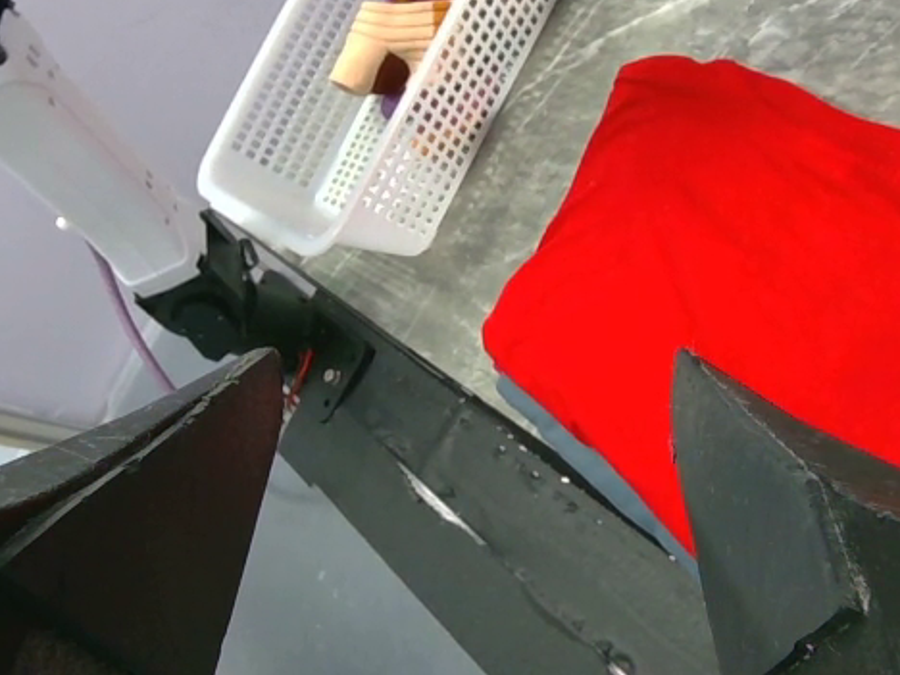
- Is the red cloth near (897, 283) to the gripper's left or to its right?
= right
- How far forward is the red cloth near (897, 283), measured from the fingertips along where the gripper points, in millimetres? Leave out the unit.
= 123
